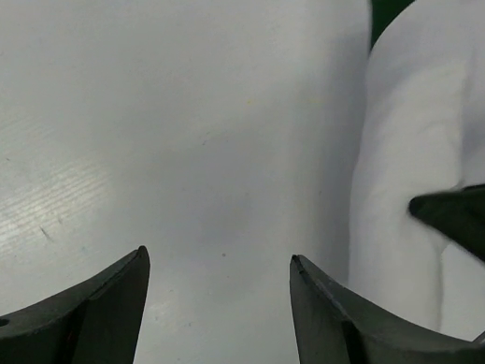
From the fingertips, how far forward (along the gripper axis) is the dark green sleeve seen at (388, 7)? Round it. It's 8 inches.
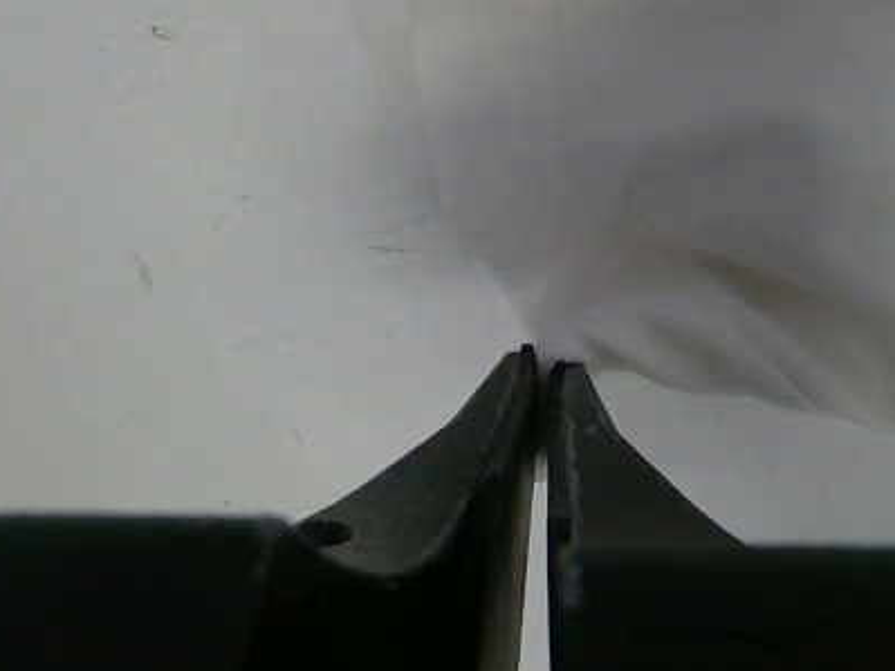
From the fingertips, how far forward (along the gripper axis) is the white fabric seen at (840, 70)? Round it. It's 2 inches.
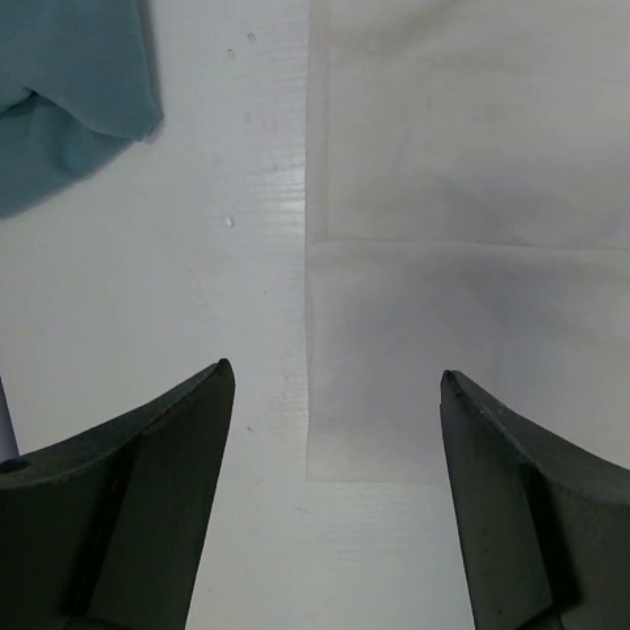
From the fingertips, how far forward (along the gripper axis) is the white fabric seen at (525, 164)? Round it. It's 5 inches.
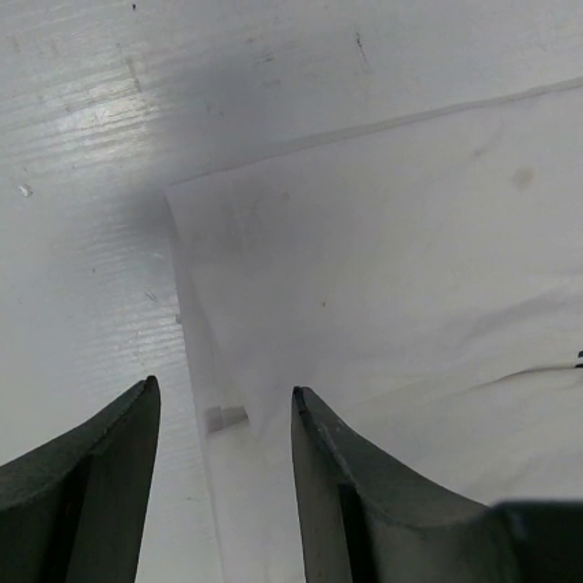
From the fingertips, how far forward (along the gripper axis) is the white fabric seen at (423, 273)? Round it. It's 4 inches.
